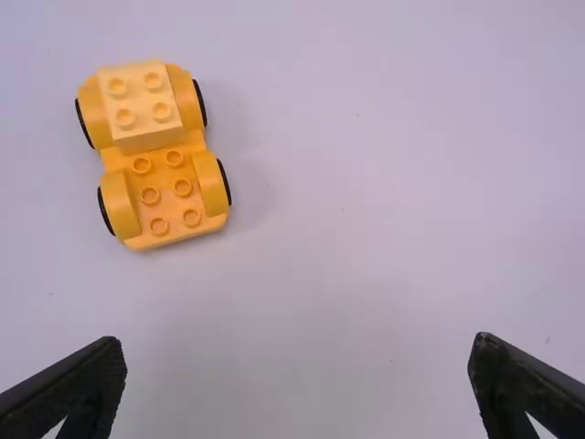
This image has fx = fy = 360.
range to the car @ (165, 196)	7.0 in
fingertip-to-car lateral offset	2.5 in to the left
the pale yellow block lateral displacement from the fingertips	2.8 in to the left
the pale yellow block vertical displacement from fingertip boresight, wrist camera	2.0 in up
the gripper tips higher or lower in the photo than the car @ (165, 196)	lower
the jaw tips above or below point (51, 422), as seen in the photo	above
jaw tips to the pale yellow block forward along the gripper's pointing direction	4.0 in
